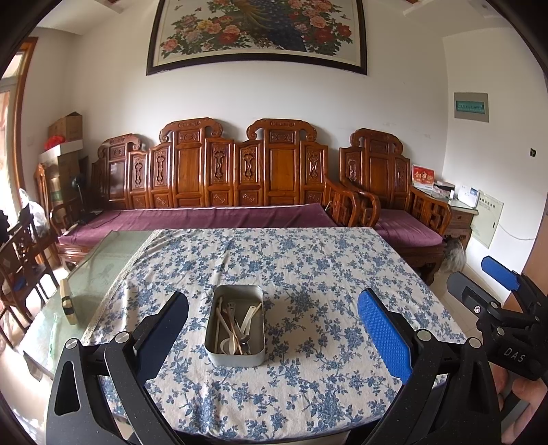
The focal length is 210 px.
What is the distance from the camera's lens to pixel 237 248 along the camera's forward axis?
0.794 m

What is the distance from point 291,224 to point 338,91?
115.0 cm

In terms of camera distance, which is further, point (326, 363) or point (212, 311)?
point (212, 311)

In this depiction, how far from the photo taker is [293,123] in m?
1.420

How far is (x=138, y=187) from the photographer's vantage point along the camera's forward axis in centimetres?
145.9

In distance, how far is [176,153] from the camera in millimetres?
1426

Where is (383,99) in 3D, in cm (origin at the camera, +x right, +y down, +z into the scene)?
(93.9, -115.1, 135.9)

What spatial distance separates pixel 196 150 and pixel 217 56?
80.9 centimetres

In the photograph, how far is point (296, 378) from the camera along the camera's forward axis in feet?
1.150

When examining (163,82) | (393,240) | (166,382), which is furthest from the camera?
(163,82)

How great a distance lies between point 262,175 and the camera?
4.968 feet

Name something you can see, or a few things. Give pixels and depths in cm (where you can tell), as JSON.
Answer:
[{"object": "cloth-covered counter", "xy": [308, 259], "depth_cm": 74.0}, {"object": "brush", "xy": [68, 300]}, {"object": "carved wooden sofa", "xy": [219, 177], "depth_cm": 149.8}, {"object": "metal tin", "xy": [235, 354], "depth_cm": 37.0}, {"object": "peacock painting", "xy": [256, 30]}]

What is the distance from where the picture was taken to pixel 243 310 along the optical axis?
518 mm

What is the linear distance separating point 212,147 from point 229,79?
573 mm

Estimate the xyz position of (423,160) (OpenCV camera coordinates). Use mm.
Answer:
(1459, -707, 1578)

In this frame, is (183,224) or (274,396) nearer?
(274,396)

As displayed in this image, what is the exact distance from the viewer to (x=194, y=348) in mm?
401

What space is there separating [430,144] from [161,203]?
2.521 meters
